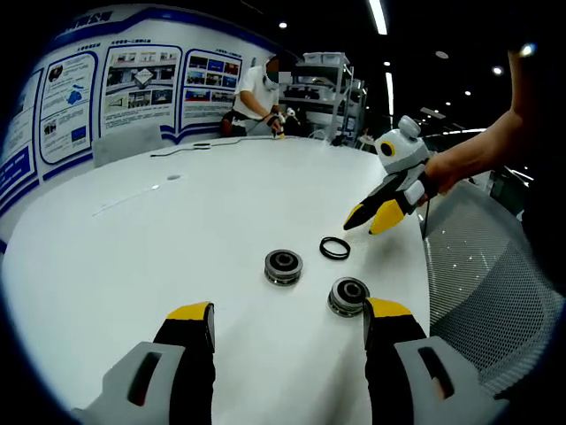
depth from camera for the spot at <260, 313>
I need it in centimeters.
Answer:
15.9 centimeters.
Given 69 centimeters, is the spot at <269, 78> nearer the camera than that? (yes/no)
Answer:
No.
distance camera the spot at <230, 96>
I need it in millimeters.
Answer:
2217 millimeters.
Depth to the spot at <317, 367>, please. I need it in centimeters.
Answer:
11.6 centimeters.
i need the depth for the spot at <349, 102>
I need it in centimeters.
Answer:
285.4 centimeters.
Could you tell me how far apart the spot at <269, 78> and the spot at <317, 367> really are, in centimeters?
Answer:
173.1 centimeters.
